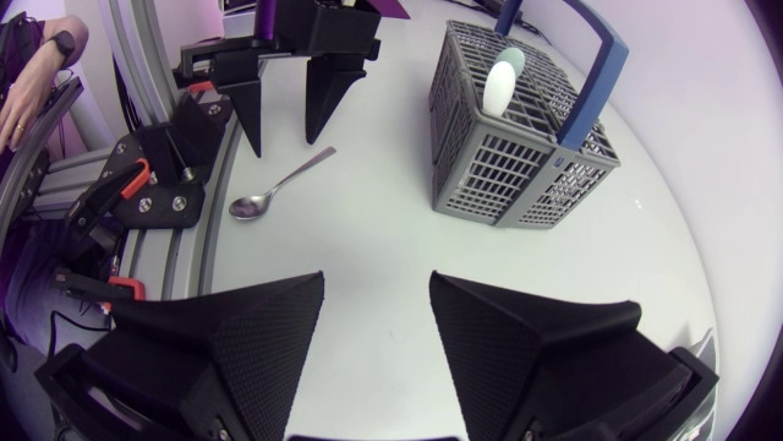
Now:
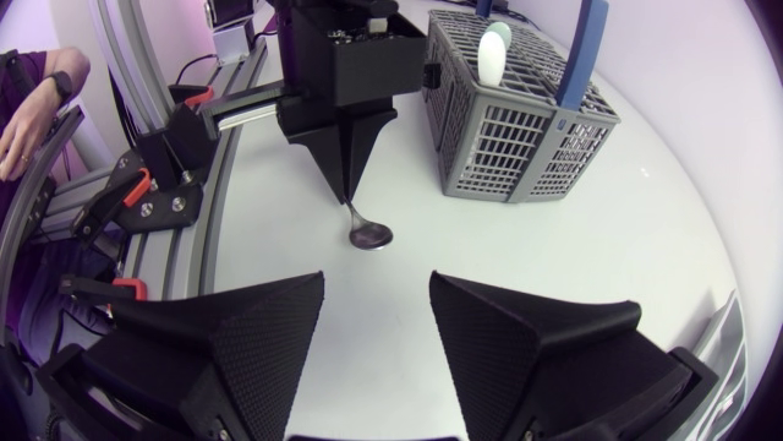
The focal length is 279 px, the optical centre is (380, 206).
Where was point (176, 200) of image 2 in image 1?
[177, 199]
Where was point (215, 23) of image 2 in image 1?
[227, 5]
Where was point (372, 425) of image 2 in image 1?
[354, 422]
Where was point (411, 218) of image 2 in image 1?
[403, 231]
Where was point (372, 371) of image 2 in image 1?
[356, 374]
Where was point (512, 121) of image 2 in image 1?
[509, 152]
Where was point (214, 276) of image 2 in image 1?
[212, 278]
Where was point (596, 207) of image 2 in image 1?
[581, 233]
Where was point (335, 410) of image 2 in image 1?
[321, 407]
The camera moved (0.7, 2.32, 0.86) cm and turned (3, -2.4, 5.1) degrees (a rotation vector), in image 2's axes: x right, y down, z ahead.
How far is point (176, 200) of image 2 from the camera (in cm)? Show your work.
Match in image 1: (177, 199)
Lens distortion: too large to triangulate
Depth by eye ≈ 18.5 cm
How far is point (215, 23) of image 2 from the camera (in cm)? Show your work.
Match in image 1: (227, 5)
Lens distortion: too large to triangulate
Depth by eye ≈ 31.5 cm
